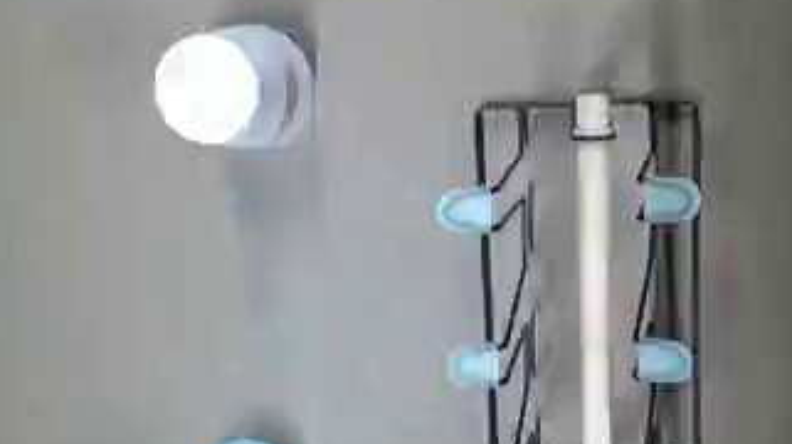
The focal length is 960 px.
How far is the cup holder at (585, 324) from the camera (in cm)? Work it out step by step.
True span ≈ 11.5 cm
Opposite edges: (445, 363), (697, 363)
Span in the image = 697 − 445 = 252 px
Depth = focal length × true span ÷ span in the image = 960 × 11.5 ÷ 252 = 43.8 cm
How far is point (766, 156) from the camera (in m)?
0.573
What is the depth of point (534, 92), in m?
0.575
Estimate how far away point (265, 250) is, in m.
0.603
